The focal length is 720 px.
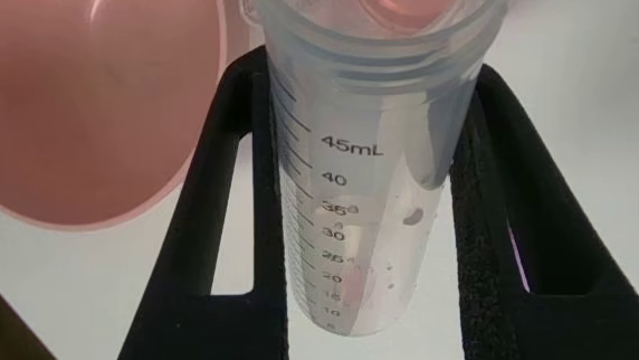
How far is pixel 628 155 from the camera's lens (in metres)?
0.284

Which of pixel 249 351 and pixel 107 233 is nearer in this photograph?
pixel 249 351

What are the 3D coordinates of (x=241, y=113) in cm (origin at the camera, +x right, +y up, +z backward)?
(-1.3, 1.1, -11.6)

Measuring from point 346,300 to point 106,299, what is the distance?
26.0cm

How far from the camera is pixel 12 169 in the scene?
0.305m

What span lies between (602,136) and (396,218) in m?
0.191

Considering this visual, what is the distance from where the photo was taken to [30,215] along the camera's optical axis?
0.945 ft

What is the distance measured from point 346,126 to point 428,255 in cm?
22.5

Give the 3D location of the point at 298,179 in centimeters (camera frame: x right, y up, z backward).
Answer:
(-0.4, 0.0, -12.0)

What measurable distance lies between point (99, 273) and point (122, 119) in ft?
0.289

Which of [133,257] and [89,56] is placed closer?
[89,56]

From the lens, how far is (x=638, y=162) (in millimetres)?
284

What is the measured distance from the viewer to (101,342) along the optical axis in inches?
15.11

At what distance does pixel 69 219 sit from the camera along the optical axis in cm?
28.5

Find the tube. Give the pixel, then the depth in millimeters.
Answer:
(360, 182), 114 millimeters

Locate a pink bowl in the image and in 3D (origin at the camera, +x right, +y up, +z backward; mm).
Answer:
[66, 36], at (-119, 68, -331)

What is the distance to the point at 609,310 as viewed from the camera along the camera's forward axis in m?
0.078

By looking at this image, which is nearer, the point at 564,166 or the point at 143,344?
the point at 143,344

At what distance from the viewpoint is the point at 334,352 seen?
345 millimetres
